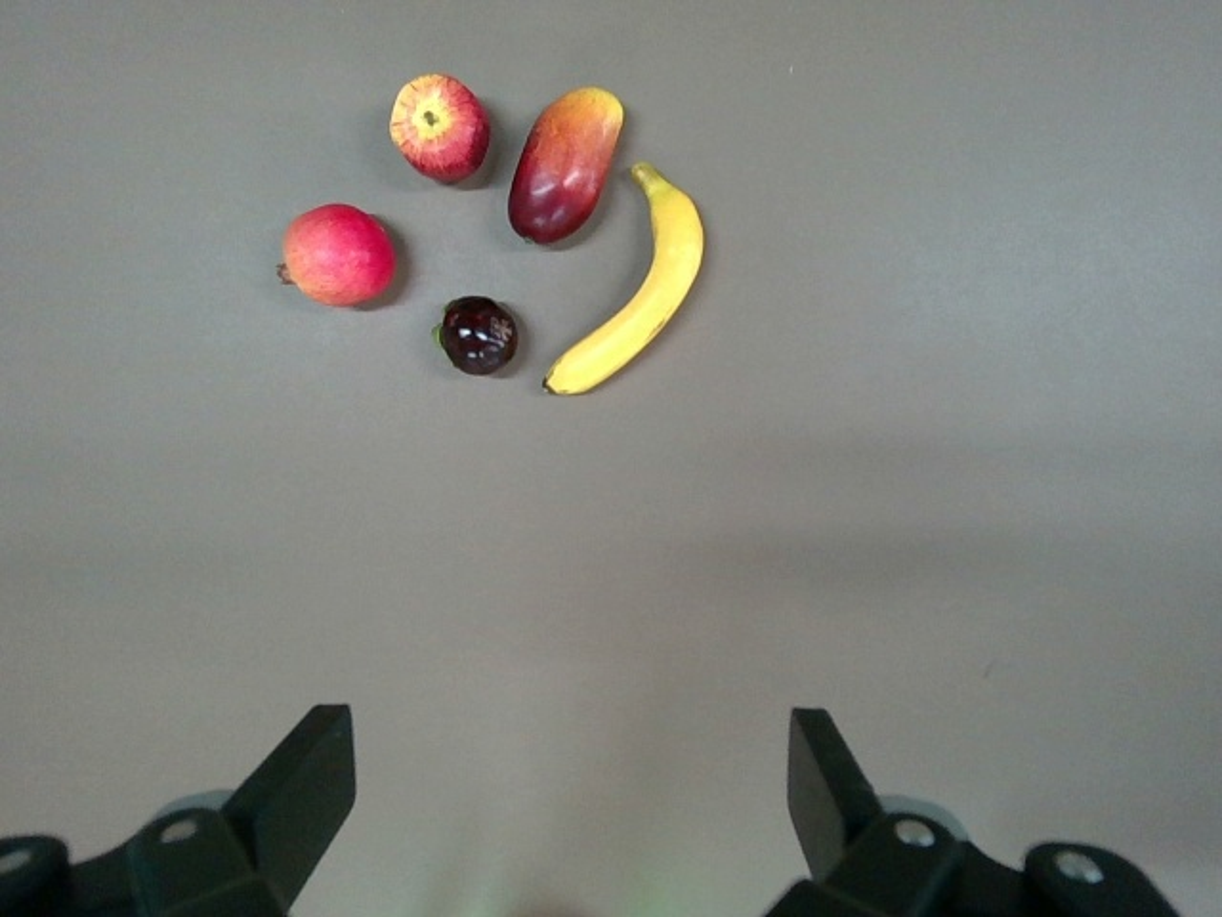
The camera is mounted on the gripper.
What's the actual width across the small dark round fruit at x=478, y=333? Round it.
6cm
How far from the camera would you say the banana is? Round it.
57cm
